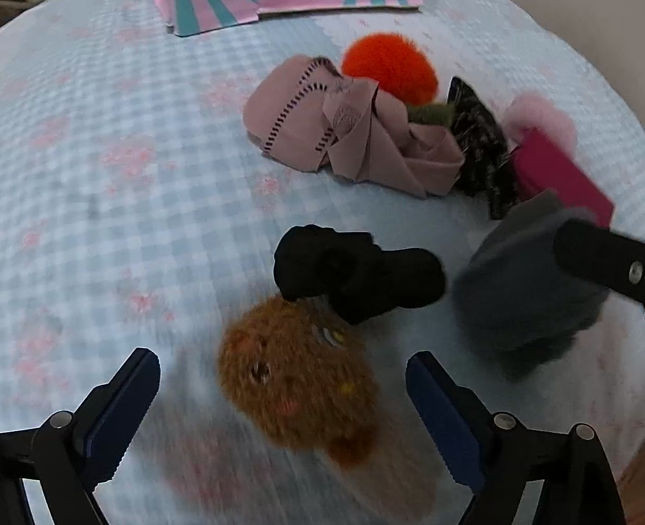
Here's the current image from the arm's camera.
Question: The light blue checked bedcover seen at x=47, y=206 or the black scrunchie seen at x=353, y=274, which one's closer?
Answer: the black scrunchie

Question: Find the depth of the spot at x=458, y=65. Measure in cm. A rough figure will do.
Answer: roughly 28 centimeters

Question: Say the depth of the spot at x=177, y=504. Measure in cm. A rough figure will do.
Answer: roughly 10 centimeters

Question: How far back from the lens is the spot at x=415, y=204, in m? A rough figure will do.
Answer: roughly 0.19 meters

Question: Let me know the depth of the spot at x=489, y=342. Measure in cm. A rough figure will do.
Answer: roughly 15 centimeters

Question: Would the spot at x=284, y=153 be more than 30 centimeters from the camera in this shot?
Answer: no

